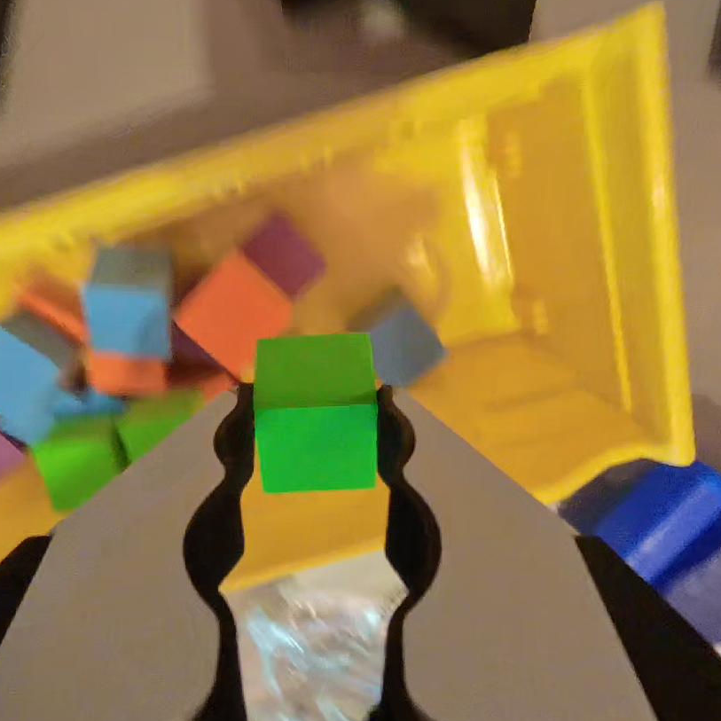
Prompt: I need the actual distance from the point at (113,459) to the point at (310,319), not the on-screen one. Spell it out.
Response: ninety millimetres

Prompt: Which is further into the scene, the point at (113,459) or the point at (560,679)?
Response: the point at (113,459)

Prompt: Depth of the point at (144,224) from the viewer? Spell it out.
Response: two hundred fifty-two millimetres

Prompt: How much is the distance from the point at (370,475) to the point at (144,224)? Spell it out.
Response: one hundred forty-six millimetres

Prompt: Is it the point at (370,475) or the point at (48,517) that's farther from the camera?
Response: the point at (48,517)

Prompt: Depth reading at the point at (310,319)? Spell it out.
Response: two hundred seventy-four millimetres

